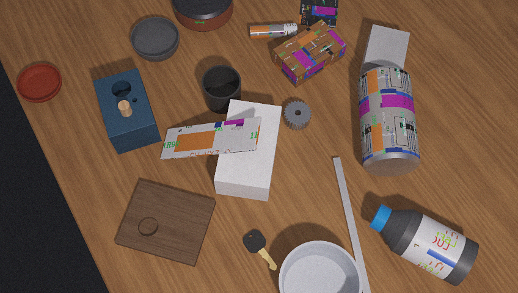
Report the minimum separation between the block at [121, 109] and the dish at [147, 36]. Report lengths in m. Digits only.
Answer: 0.038
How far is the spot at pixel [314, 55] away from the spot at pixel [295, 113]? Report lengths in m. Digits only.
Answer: 0.081
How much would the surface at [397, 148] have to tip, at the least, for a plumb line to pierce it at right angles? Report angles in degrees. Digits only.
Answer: 2
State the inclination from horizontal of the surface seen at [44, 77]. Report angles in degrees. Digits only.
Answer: 0
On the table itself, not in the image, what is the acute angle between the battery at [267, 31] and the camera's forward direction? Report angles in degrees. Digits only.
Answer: 83
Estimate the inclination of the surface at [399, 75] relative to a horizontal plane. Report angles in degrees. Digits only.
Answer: 19
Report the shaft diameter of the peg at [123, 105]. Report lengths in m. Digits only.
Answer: 0.013
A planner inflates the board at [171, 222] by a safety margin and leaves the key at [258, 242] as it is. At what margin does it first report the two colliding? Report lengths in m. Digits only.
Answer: 0.044
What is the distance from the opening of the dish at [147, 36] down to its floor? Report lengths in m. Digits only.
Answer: 0.012
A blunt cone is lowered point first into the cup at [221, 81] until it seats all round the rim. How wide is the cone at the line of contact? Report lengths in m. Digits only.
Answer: 0.045
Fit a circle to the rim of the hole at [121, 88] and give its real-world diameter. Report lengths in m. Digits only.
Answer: 0.024
